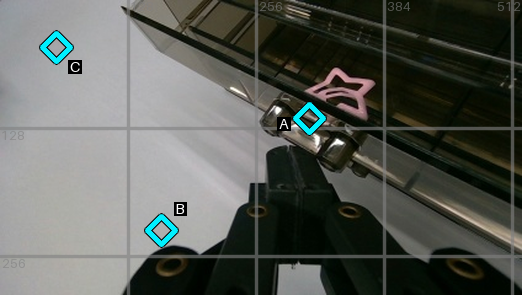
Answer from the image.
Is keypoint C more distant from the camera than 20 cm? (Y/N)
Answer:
Y
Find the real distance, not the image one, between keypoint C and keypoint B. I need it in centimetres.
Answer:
29.9 cm
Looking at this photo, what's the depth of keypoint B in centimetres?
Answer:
19.1 cm
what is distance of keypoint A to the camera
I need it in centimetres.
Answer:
8.2 cm
